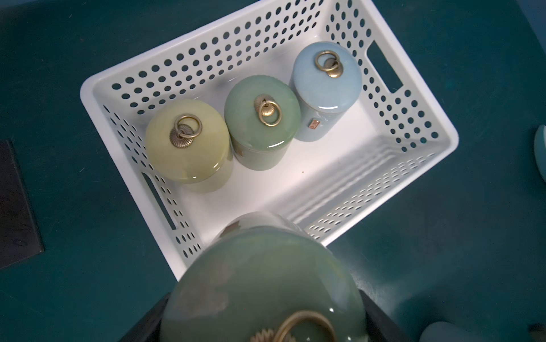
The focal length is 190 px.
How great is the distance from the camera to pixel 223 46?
0.742ft

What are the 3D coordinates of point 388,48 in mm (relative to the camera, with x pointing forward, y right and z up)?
(234, 146, 157)

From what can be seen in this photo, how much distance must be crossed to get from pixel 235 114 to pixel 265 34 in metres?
0.135

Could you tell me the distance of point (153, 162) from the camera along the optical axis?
0.588ft

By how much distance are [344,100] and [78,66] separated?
1.186 ft

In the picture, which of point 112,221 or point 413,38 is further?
point 413,38

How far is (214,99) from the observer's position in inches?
10.82

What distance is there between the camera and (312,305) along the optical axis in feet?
0.209

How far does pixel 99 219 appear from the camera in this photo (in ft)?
0.802

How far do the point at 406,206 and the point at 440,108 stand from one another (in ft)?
0.440

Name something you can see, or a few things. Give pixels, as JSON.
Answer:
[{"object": "dark green tea canister", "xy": [259, 281]}]

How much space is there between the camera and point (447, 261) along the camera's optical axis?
0.290 meters

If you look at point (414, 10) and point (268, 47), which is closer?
point (268, 47)

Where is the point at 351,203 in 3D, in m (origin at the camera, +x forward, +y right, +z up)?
(0.247, 0.106, -0.023)

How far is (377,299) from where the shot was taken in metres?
0.271

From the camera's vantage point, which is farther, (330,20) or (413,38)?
(413,38)

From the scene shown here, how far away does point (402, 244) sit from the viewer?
286 millimetres

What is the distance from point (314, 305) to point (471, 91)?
1.556 ft
